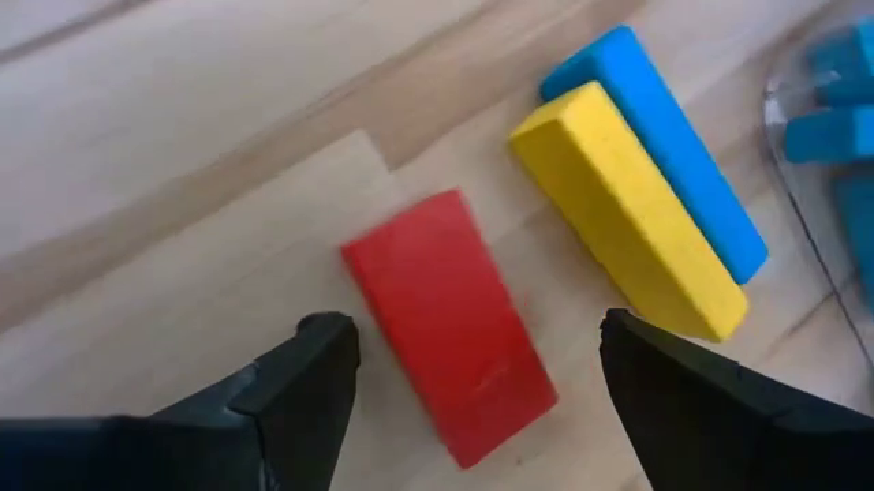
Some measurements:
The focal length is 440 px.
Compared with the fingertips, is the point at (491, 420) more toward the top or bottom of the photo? Bottom.
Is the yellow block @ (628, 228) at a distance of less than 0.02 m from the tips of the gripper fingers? No.
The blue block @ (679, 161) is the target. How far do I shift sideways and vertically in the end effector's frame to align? Right by 0.047 m and up by 0.039 m.
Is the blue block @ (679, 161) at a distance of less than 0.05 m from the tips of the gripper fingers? No.
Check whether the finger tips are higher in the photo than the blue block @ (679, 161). No.
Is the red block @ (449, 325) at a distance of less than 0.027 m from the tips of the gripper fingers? Yes.
